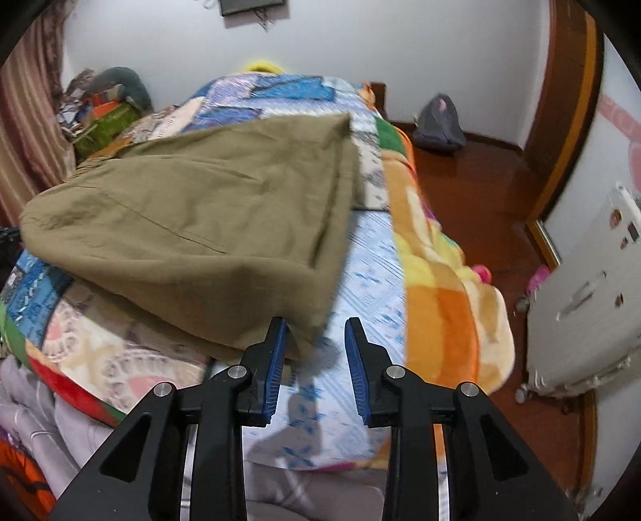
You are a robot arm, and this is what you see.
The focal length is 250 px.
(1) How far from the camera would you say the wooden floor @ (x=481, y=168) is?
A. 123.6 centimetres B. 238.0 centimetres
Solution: A
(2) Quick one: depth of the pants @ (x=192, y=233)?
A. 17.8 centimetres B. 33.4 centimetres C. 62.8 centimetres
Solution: A
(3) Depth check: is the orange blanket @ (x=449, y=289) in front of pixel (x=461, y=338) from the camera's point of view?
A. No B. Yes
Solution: A
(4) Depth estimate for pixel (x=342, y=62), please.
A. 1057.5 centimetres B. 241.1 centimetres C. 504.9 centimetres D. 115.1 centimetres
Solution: D
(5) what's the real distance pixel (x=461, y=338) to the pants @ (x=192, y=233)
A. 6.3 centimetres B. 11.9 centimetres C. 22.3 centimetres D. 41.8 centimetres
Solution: C
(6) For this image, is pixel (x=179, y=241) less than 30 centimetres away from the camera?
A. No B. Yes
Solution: B
